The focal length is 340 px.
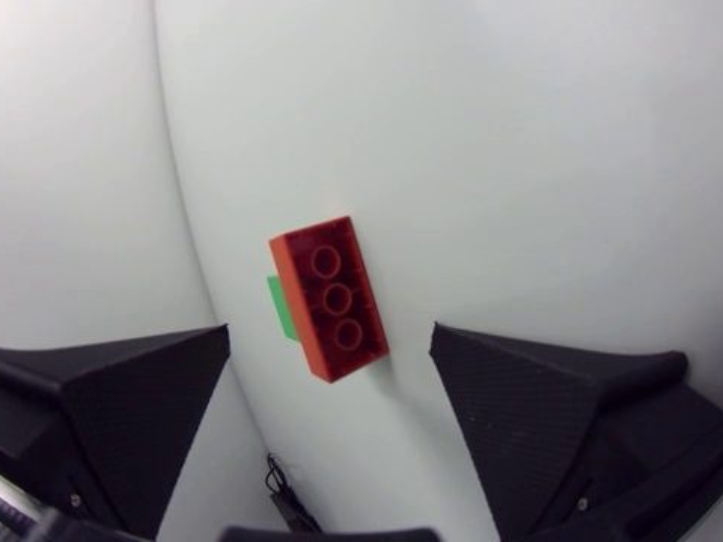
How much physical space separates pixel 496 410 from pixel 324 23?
0.148 metres

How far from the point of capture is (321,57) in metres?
0.123

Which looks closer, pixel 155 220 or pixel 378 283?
pixel 378 283

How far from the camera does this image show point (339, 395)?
0.220 m

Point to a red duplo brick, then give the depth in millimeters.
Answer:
(332, 298), 141 millimeters

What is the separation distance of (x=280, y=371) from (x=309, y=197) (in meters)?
0.222

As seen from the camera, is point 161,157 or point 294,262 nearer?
point 294,262

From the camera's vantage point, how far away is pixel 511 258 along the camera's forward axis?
88mm

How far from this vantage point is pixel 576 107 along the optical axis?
0.059 m

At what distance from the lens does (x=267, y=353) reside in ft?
1.163

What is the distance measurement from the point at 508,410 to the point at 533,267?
0.037 meters

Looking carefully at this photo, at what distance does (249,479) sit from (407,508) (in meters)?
0.756

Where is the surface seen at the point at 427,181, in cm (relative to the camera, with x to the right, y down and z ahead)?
(2.1, -2.8, 10.4)

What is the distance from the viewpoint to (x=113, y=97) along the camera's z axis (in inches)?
19.04

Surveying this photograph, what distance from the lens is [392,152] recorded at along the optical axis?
0.112m

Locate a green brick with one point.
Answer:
[279,306]

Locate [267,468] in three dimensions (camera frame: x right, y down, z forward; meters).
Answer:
(-0.235, 0.534, 0.780)

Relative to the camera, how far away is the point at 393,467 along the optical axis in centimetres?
18.9

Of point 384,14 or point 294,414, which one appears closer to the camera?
point 384,14
